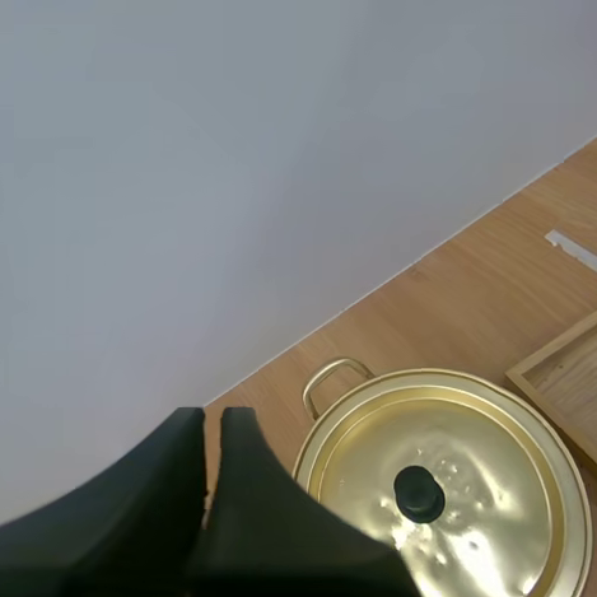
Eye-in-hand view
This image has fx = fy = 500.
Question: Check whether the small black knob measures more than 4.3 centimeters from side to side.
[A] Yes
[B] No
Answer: B

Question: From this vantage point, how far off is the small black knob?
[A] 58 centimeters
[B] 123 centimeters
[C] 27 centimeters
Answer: C

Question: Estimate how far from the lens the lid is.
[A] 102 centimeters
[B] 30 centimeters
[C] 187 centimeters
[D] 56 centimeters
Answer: B

